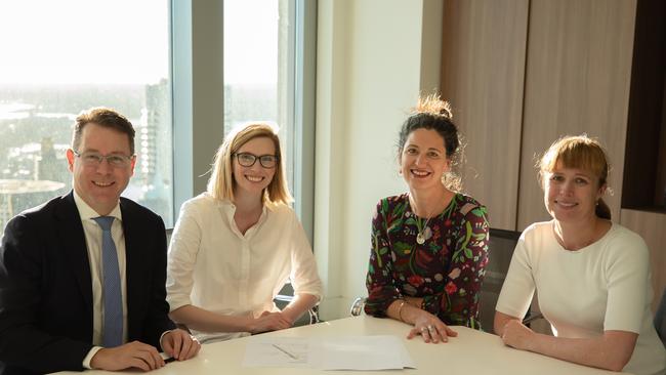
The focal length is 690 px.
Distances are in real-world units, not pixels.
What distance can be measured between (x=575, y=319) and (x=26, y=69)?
8.45 feet

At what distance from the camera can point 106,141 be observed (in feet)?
6.79

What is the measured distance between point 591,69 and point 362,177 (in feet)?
5.25

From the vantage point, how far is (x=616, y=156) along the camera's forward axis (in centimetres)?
335

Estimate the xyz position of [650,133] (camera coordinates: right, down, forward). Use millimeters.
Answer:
(1578, -268, 3441)

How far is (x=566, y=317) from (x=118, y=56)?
252 centimetres

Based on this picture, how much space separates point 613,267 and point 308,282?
1.14 meters

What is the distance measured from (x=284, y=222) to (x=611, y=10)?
1.93 meters

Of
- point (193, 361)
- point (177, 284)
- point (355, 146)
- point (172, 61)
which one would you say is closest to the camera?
point (193, 361)

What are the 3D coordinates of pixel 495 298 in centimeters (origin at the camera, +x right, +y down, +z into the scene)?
(67, 46, 286)

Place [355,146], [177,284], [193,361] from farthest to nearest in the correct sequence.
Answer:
[355,146] → [177,284] → [193,361]

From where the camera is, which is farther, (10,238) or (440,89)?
(440,89)

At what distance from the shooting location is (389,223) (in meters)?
2.54

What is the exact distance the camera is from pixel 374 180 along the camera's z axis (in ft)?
14.5

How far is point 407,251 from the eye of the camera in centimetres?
247

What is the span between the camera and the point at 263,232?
265 cm

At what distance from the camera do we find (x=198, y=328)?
249cm

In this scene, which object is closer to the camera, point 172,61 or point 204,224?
point 204,224

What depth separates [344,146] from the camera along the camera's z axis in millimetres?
4566

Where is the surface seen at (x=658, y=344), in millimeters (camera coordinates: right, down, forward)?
(1019, 492, 2166)

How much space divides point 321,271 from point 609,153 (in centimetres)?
205

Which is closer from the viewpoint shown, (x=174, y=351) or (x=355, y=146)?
(x=174, y=351)

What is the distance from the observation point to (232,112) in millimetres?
4145
